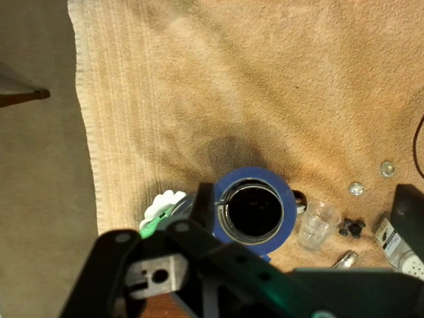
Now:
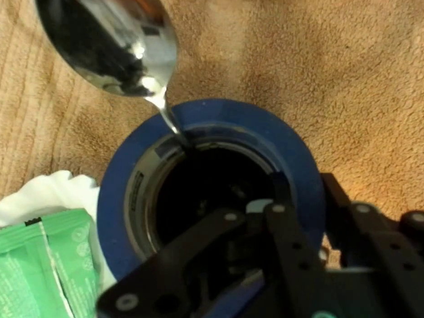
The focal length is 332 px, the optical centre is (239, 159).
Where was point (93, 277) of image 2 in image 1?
hidden
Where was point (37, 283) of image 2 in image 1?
hidden
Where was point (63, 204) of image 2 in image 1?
[171, 203]
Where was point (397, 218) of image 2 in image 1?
[340, 173]
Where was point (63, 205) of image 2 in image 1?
[172, 204]
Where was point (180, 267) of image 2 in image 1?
on the gripper
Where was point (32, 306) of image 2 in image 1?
hidden
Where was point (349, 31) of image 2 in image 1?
[296, 77]
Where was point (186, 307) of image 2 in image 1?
on the gripper
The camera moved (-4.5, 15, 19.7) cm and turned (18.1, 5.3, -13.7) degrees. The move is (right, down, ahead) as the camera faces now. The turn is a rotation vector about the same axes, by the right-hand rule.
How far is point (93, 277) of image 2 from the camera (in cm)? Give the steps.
In image 1: hidden, so can't triangulate
Depth by eye ≈ 23.6 cm
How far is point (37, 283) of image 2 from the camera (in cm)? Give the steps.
In image 1: hidden, so can't triangulate
Depth by eye ≈ 22.2 cm
